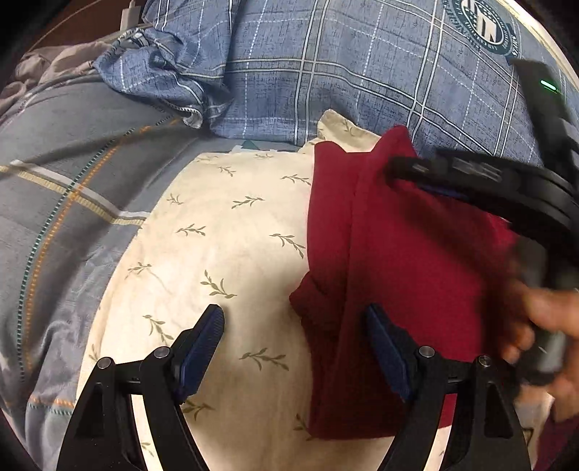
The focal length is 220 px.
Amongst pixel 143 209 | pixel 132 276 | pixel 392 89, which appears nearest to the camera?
pixel 132 276

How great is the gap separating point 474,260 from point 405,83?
221mm

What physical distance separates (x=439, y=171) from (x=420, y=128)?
20.0 cm

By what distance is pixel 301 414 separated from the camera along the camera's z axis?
92 mm

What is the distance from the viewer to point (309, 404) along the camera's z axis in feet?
0.314

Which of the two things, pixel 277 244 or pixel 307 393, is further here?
pixel 277 244

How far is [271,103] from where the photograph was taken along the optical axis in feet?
0.811

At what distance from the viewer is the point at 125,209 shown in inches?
6.83

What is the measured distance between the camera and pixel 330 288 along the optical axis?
121 mm

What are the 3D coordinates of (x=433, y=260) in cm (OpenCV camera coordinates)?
(9.3, 0.9, 12.5)

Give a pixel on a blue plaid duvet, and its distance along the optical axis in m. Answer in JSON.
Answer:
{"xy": [325, 65], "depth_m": 0.199}

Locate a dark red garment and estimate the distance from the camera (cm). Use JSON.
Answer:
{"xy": [409, 275], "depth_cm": 11.9}

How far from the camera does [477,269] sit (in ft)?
0.393

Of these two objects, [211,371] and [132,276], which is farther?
[132,276]

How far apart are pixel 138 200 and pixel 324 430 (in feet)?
0.794

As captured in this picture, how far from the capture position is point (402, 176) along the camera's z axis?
0.138m

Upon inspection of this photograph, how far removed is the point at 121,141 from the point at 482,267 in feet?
1.119

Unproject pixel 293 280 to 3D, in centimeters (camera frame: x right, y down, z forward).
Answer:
(0.1, 2.1, 13.6)

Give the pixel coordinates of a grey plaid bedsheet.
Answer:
(72, 174)

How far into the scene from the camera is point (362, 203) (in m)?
0.140
